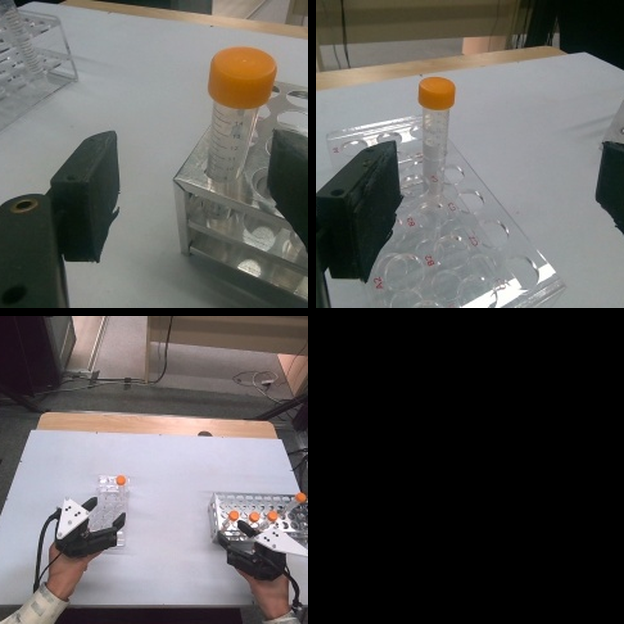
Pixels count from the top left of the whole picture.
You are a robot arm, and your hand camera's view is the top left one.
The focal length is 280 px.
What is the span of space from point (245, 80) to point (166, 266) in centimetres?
13.1

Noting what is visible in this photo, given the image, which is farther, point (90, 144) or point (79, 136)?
point (79, 136)

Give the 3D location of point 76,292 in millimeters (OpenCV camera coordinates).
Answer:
(-46, 82, 168)

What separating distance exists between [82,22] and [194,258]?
1.498 ft

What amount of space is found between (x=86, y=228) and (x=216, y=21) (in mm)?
510

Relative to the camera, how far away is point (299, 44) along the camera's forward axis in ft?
1.185

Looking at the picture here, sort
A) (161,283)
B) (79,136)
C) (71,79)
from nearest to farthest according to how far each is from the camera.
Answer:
(161,283)
(79,136)
(71,79)

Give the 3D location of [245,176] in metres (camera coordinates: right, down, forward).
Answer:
(0.040, 0.010, 0.120)

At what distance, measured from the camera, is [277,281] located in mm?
139

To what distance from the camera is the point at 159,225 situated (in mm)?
193

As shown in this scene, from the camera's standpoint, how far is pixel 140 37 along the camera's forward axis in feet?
1.386

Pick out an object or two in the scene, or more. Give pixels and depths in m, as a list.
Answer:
- corner tube (236,116): 0.091 m

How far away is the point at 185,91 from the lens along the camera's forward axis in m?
0.308

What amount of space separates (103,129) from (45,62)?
11.0 cm

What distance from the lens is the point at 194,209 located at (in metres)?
0.140

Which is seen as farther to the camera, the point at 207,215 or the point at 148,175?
the point at 148,175

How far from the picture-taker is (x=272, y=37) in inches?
15.04

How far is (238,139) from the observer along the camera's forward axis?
100 millimetres
